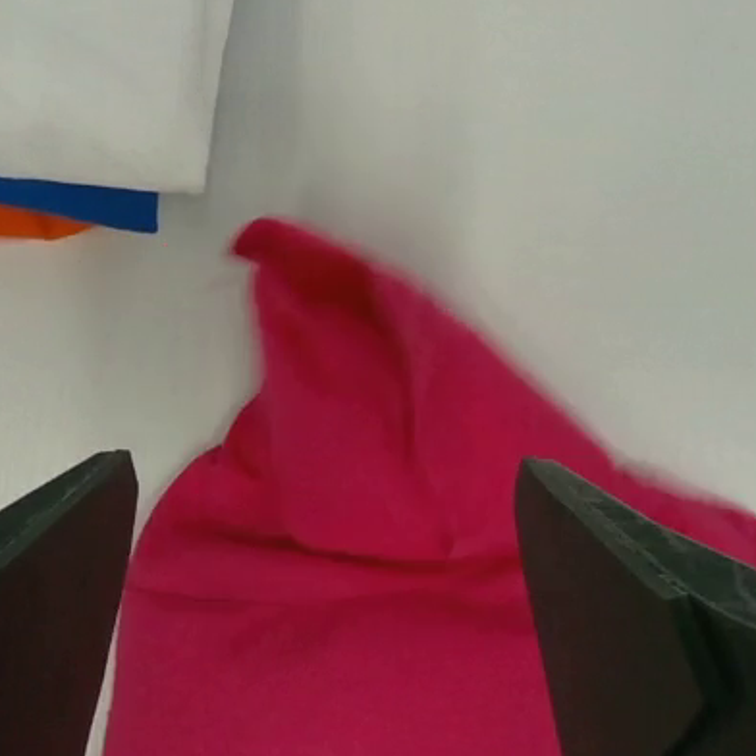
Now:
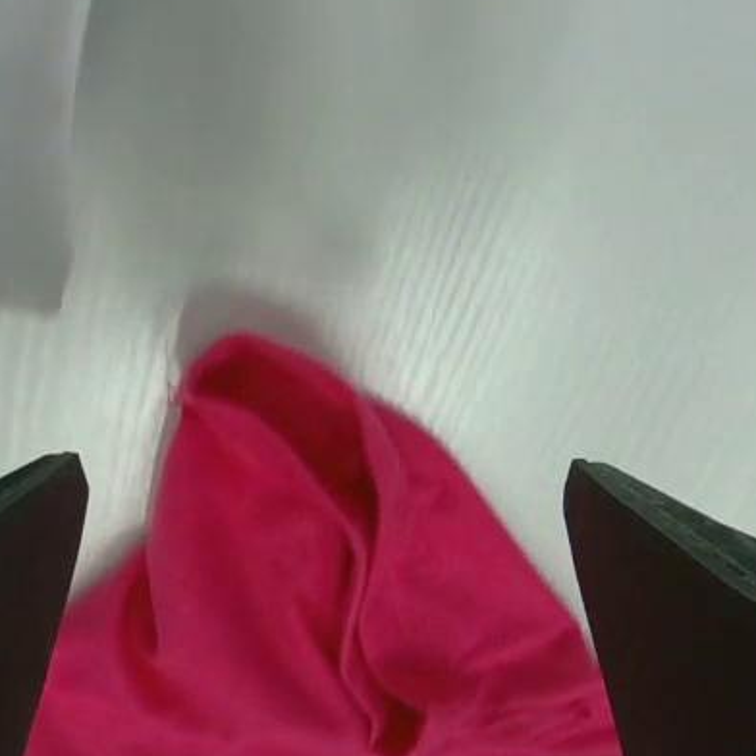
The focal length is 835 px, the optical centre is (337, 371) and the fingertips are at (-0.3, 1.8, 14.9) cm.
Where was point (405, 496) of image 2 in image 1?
[435, 368]
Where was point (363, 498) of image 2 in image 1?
[405, 370]
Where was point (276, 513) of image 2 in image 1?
[336, 384]
